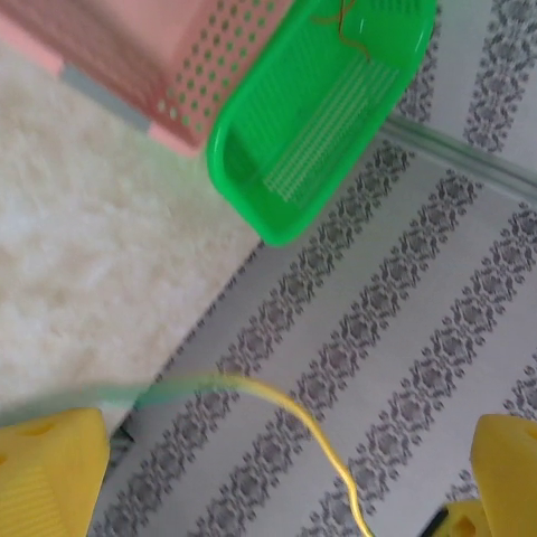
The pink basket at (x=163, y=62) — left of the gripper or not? Yes.
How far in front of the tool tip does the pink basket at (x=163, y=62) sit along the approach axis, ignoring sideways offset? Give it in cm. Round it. 37 cm in the pointing direction.
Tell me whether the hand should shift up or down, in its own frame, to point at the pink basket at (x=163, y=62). Move the gripper up.
